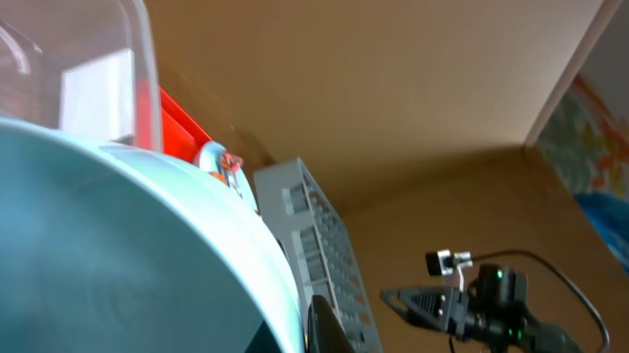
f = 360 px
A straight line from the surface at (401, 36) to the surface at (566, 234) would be 0.830 m long.
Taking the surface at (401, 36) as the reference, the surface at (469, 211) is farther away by 0.497 m.
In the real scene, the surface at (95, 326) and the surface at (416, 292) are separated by 0.499 m, point to point.
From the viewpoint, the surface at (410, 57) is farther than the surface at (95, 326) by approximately 0.592 m.
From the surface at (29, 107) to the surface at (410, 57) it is 0.629 m.
